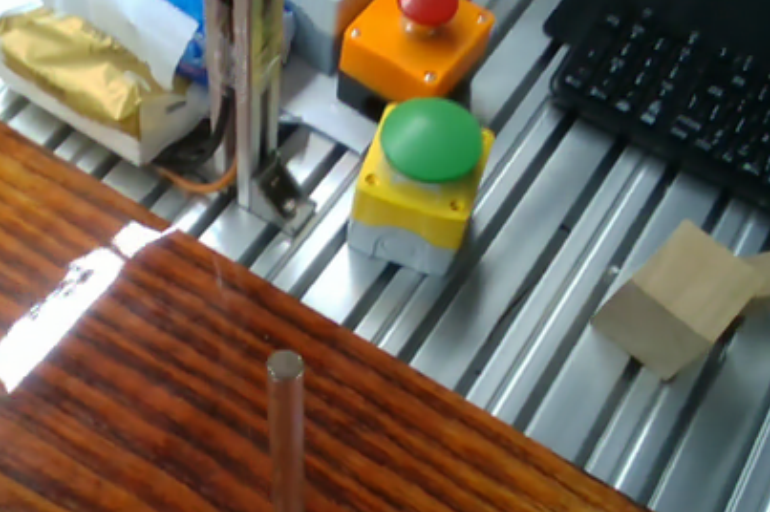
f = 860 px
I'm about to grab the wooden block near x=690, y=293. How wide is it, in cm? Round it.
About 5cm.
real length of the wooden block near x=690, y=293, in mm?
About 80mm.
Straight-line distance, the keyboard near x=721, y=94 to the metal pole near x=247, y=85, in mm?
About 362mm.
